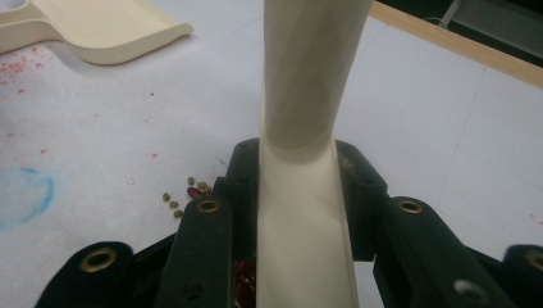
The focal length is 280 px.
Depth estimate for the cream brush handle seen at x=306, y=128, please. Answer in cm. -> The cream brush handle seen at x=306, y=128 sits about 9.1cm away.
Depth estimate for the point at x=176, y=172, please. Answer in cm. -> The point at x=176, y=172 sits about 18.8cm away.
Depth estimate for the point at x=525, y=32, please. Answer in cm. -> The point at x=525, y=32 sits about 124.0cm away.
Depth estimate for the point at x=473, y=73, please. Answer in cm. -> The point at x=473, y=73 sits about 30.3cm away.
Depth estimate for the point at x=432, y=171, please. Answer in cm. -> The point at x=432, y=171 sits about 21.4cm away.
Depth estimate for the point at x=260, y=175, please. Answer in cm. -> The point at x=260, y=175 sits about 9.2cm away.
